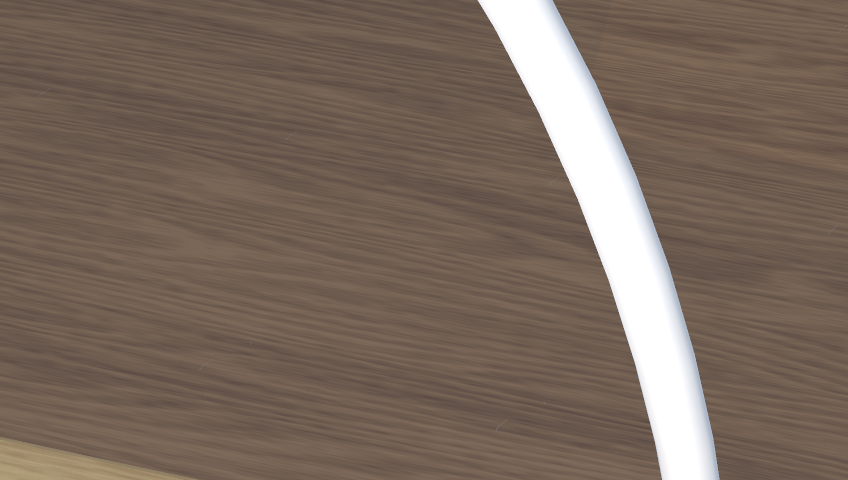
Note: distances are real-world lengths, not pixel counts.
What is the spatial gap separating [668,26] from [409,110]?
1.330 ft

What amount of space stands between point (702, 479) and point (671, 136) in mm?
1489

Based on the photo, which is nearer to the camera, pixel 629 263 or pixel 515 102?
pixel 629 263

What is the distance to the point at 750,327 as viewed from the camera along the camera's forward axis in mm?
1487

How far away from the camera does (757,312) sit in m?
1.499

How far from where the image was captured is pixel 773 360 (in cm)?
146.2

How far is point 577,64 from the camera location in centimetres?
18.0

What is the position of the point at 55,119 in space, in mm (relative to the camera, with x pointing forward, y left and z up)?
(1686, 509, 166)

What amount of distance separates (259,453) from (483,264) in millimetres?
368

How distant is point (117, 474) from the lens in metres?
0.482

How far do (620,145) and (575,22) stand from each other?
1634 mm

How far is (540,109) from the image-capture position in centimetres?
18.3

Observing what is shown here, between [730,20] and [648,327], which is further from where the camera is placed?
[730,20]

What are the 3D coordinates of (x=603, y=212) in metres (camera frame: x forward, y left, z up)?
(0.184, -0.027, 0.004)

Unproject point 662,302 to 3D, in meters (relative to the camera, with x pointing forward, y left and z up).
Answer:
(0.189, -0.037, -0.010)

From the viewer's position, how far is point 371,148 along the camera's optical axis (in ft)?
5.416

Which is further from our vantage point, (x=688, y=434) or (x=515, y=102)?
(x=515, y=102)

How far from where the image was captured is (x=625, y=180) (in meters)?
0.183

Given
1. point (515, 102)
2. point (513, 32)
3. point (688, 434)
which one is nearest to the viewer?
point (513, 32)

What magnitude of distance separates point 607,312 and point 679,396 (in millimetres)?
1320

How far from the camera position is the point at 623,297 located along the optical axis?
0.190 m

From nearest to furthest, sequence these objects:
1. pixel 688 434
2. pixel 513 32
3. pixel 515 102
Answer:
pixel 513 32, pixel 688 434, pixel 515 102
